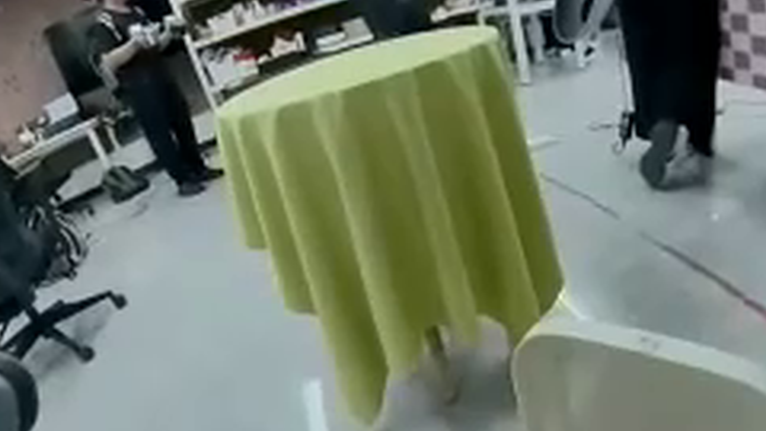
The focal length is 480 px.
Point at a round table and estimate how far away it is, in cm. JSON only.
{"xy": [381, 199], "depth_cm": 78.7}
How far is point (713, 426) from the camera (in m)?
0.241
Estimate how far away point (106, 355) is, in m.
1.617
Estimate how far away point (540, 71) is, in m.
3.764
